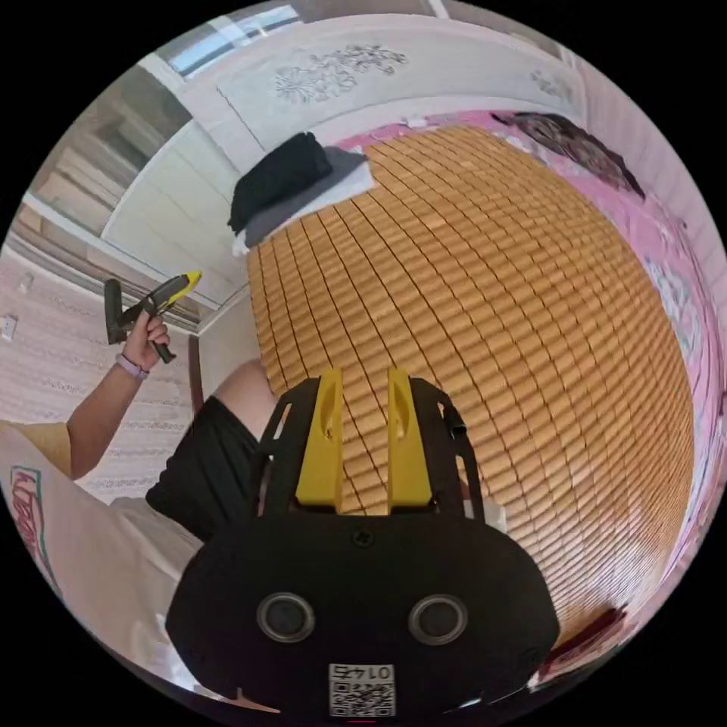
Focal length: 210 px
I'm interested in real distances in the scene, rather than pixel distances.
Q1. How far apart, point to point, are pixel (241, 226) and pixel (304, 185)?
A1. 0.184 m

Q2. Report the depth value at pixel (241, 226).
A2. 0.398 m

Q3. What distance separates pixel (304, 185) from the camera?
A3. 0.347 m

